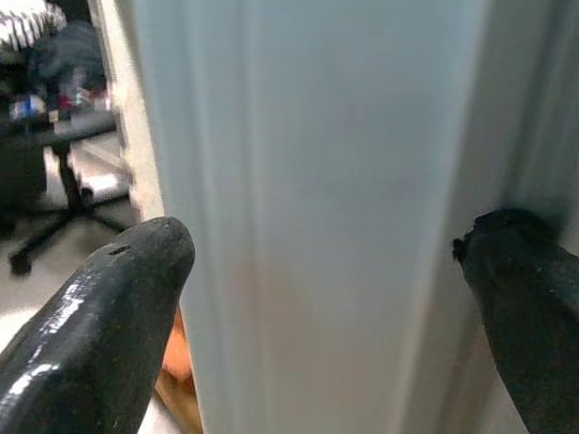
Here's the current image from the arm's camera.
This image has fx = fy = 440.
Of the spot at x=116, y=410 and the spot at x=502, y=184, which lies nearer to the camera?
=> the spot at x=116, y=410
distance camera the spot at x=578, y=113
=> 79 mm
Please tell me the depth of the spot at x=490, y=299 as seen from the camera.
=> 86 mm
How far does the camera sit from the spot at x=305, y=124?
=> 114 mm
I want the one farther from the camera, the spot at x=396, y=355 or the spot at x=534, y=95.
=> the spot at x=396, y=355
